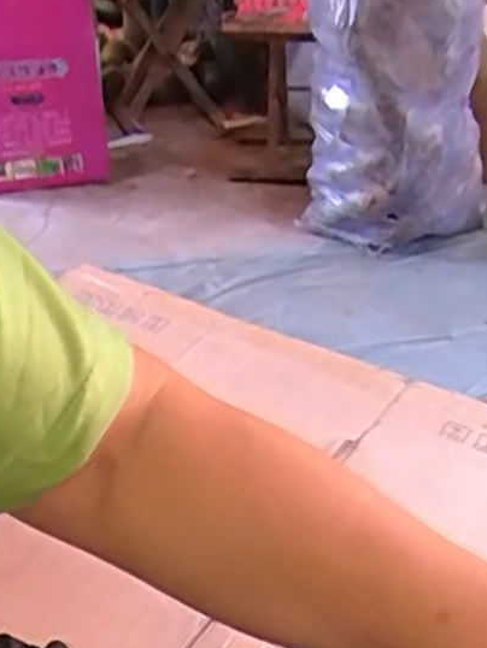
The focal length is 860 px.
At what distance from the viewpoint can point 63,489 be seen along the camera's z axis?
333 mm

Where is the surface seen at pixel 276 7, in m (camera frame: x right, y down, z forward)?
(0.073, -0.676, 1.881)

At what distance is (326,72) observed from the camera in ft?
4.95

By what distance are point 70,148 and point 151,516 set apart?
62.52 inches

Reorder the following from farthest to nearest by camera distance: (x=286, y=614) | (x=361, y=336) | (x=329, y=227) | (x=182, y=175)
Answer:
(x=182, y=175)
(x=329, y=227)
(x=361, y=336)
(x=286, y=614)

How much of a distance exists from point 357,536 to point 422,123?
4.026 feet

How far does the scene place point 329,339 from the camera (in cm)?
139.8

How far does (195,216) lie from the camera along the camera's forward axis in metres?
1.81

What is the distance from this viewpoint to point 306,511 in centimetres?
30.4

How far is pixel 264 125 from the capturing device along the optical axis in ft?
6.30

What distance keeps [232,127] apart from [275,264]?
0.69 meters

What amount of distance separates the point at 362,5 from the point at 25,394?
125.0cm

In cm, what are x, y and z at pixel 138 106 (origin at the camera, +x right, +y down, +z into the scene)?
(-26.7, -55.5, 226.0)

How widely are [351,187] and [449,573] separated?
128.4 cm

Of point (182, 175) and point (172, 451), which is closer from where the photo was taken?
point (172, 451)

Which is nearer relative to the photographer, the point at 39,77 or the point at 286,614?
the point at 286,614

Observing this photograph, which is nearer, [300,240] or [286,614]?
[286,614]

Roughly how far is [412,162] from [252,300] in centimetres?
35.3

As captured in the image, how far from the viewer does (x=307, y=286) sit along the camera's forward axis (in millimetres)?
1437

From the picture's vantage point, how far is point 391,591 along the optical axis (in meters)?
0.28

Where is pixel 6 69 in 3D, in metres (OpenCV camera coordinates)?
(-0.458, -0.494, 1.740)

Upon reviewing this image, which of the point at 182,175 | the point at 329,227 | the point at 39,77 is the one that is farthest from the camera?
the point at 182,175

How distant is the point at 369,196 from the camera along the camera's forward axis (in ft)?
4.94
